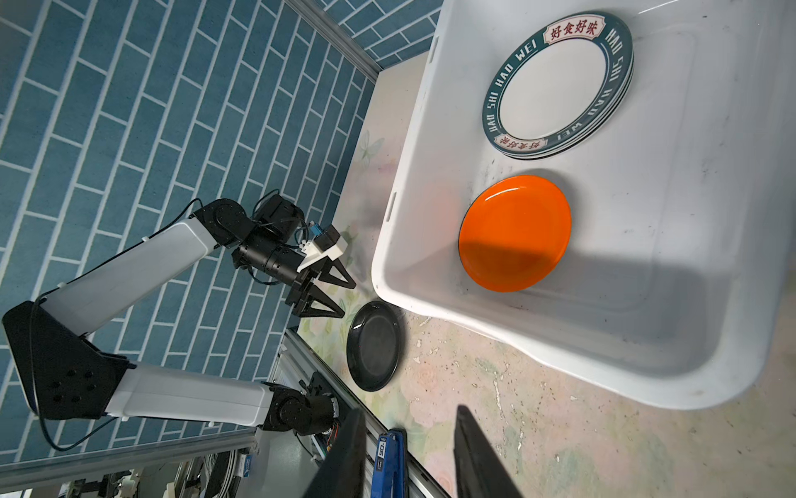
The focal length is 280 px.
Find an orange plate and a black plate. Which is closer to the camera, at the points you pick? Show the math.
Orange plate: at (518, 218), depth ≈ 38.2 cm
Black plate: at (374, 343), depth ≈ 52.9 cm
Depths: 38.2 < 52.9
Answer: orange plate
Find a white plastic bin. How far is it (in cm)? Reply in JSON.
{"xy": [651, 313], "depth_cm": 27.7}
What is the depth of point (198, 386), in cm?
37.8
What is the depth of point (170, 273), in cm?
36.7
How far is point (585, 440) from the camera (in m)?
0.292
